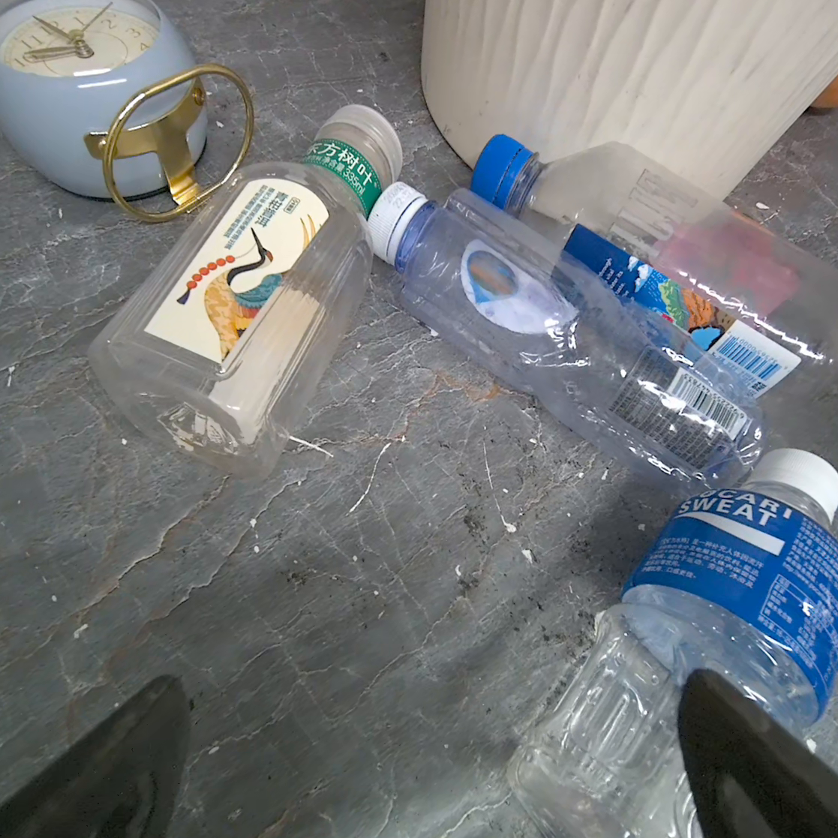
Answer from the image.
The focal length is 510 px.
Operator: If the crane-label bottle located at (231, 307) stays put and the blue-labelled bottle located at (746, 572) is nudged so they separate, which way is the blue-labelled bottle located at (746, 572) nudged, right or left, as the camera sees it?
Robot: right
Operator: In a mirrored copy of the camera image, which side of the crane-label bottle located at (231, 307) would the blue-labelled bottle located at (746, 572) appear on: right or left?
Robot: left
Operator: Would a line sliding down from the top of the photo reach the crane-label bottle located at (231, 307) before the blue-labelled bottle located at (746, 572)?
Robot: yes
